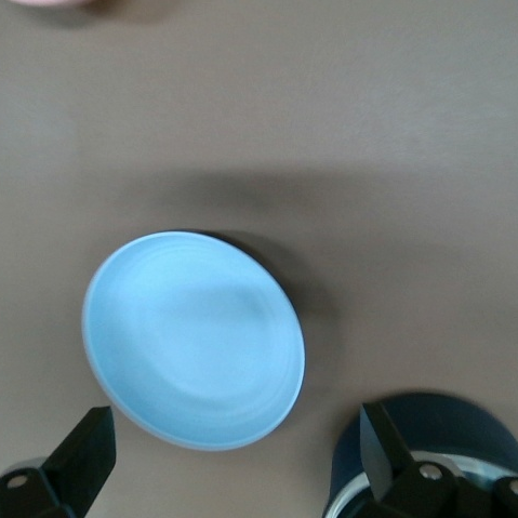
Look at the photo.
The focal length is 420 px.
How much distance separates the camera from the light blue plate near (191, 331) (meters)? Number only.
0.379
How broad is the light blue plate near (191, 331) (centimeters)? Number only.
19.7
